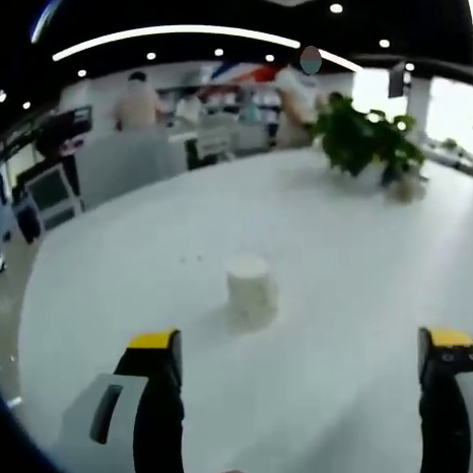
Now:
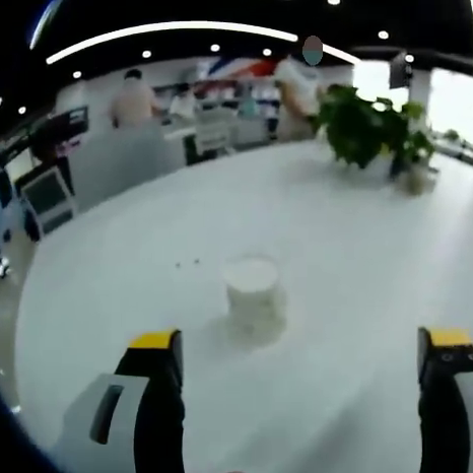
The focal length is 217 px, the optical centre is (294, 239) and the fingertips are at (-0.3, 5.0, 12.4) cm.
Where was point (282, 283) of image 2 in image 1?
[278, 281]
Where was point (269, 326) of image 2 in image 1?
[266, 322]
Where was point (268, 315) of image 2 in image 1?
[265, 311]
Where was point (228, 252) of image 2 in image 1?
[228, 252]
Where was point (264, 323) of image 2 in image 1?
[261, 319]
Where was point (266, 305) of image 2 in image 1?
[263, 301]
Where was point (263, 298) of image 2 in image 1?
[260, 296]
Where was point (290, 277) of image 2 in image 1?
[286, 276]
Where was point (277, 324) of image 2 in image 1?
[274, 320]
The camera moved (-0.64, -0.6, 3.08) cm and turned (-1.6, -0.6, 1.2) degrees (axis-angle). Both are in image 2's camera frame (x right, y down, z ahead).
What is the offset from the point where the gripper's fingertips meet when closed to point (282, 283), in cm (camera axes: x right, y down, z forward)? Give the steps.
Match in image 1: (278, 281)
Lens distortion: small
With the camera's turn undone = (278, 281) rotated by (1.6, 0.6, -1.2) degrees = (281, 275)
Disparity in y = 275 - 283 = -8 px, too small to triangulate
Depth by eye ~ 29.5 cm
Right of the camera = (x - centre x) * depth / focal length = (282 - 294) * 29.5 / 217 = -1.6 cm
Down from the camera = (y - centre y) * depth / focal length = (283 - 239) * 29.5 / 217 = 6.0 cm
Offset = (right, down, depth) - fingertips = (-1.6, 6.0, 29.5) - (-0.3, 5.0, 12.4) = (-1.3, 1.0, 17.1) cm
Between the fingers? no
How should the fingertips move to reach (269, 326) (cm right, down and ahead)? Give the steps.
Match in image 1: (266, 322)
Lens distortion: too large to triangulate
Depth by eye ~ 21.2 cm
Right of the camera ~ -2.6 cm
Down from the camera ~ 9.0 cm
Offset = (right, down, depth) - fingertips = (-2.6, 9.0, 21.2) - (-0.3, 5.0, 12.4) = (-2.3, 4.0, 8.8) cm
Between the fingers? no
